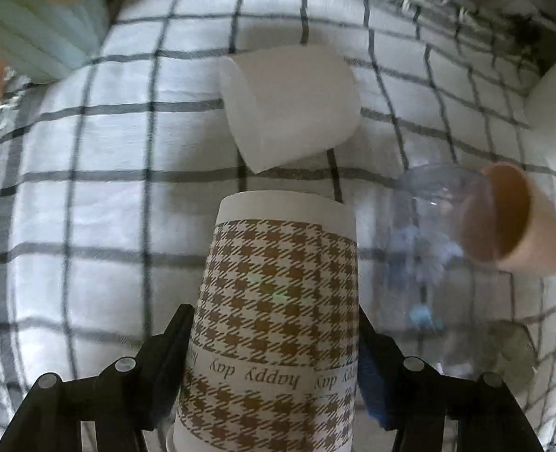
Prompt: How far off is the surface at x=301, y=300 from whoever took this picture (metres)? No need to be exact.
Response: about 0.07 m

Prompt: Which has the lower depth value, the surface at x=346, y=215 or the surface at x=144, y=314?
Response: the surface at x=346, y=215

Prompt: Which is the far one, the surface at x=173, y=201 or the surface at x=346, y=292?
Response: the surface at x=173, y=201

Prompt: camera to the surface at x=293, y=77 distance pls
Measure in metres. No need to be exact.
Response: about 0.12 m

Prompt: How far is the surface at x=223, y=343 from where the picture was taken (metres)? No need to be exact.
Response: about 0.07 m

